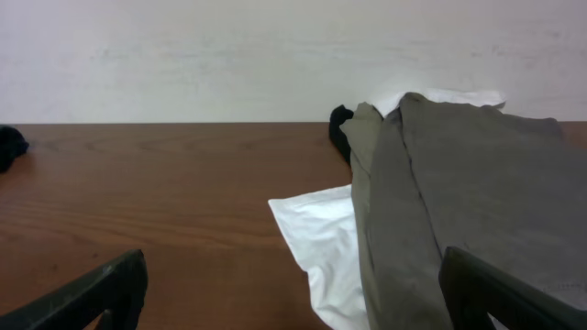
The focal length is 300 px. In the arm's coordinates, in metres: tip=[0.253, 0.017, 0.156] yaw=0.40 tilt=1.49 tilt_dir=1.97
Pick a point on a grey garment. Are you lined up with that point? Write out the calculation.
Grey garment: at (459, 202)
Spot straight below the gripper: below the picture
Gap right in the picture ≈ 0.174 m
Gap up in the picture ≈ 0.195 m
Picture right, in the arm's axes = (cos(yaw), sin(yaw)) = (cos(0.40), sin(0.40)) = (0.921, 0.389)
Picture up, in the arm's axes = (-sin(yaw), cos(yaw)) = (-0.389, 0.921)
Move = gap right × picture right + gap up × picture up = 0.174 × (0.921, 0.389) + 0.195 × (-0.389, 0.921) = (0.084, 0.247) m
Goal = tip + move = (0.253, 0.017) + (0.084, 0.247) = (0.337, 0.264) m
Length of the move = √(0.084² + 0.247²) = 0.261 m
Lined up (within 0.02 m)? 0.261 ≥ 0.02, so no
